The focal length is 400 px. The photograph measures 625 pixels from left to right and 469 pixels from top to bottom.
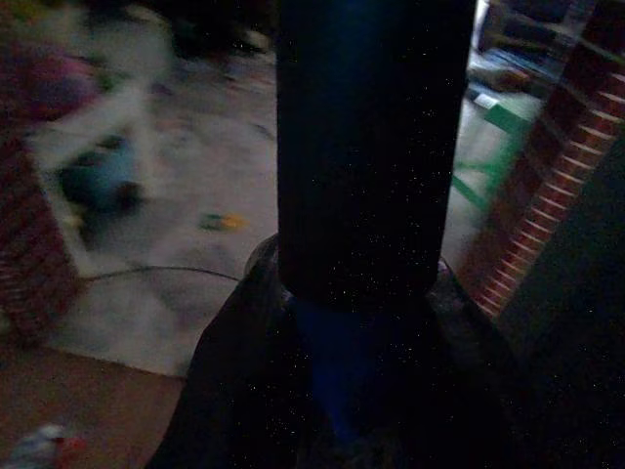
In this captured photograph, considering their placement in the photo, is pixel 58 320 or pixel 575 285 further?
pixel 58 320

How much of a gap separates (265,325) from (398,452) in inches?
1.30

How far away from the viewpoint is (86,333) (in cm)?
91.2

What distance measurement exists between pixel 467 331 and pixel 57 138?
1016mm

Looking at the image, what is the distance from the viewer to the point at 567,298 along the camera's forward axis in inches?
21.79

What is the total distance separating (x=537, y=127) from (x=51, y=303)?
998mm

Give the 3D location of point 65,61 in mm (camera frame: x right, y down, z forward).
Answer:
(-545, -376, 886)

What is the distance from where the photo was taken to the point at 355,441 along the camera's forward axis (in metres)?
0.068

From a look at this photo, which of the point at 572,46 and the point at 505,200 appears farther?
the point at 505,200

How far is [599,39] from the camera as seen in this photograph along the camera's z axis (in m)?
0.431

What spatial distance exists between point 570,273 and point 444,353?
0.571 metres

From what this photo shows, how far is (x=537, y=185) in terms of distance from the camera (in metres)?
0.498

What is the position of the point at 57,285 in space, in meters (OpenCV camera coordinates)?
(-0.572, 0.124, 0.897)

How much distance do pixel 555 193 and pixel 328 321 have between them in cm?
51.0

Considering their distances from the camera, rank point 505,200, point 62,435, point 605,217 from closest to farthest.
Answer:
point 605,217 → point 505,200 → point 62,435

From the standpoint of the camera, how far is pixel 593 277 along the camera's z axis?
0.517m

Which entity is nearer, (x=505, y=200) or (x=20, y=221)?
(x=505, y=200)

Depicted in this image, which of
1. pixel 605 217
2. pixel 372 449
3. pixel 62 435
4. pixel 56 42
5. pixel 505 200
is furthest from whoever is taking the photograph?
pixel 56 42

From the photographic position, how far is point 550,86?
51.4 centimetres

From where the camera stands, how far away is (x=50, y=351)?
87.2 centimetres

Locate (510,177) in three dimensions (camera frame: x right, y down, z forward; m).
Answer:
(0.290, -0.078, 0.581)

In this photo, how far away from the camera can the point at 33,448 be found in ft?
2.326

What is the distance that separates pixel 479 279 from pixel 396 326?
607 millimetres
